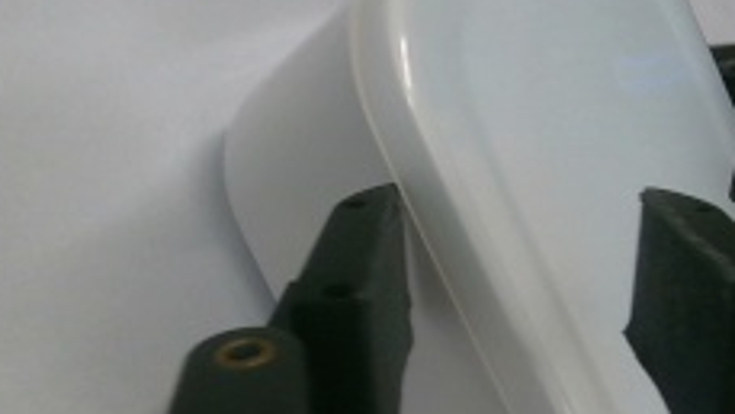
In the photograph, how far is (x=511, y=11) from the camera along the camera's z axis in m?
0.126

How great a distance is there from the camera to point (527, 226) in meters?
0.112

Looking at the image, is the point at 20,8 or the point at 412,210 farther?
the point at 20,8

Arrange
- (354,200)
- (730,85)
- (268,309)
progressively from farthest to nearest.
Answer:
(730,85)
(268,309)
(354,200)

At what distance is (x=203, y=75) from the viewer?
6.25 inches

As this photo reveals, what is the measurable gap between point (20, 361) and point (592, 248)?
94mm

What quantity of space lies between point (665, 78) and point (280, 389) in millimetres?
125

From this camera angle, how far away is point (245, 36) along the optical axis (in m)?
0.169

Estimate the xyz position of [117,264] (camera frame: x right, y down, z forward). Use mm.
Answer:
(-44, 11, 134)

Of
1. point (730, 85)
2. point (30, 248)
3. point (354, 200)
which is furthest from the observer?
point (730, 85)

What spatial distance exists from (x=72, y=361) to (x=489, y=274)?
7.2 centimetres

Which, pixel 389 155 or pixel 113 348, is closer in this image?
pixel 389 155

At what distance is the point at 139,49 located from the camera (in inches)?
5.98

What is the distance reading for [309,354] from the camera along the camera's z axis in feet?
0.249

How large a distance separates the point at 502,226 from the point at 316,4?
100 mm

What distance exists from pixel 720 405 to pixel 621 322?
40 mm

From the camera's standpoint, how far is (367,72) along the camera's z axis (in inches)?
4.27

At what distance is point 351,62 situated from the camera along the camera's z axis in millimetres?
114

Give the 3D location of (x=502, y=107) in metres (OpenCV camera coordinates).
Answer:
(0.023, -0.017, 0.117)

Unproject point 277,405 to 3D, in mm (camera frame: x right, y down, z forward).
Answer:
(-8, 19, 66)

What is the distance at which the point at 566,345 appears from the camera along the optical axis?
0.355ft

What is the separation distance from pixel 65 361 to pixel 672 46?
0.144m

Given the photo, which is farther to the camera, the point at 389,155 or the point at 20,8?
the point at 20,8
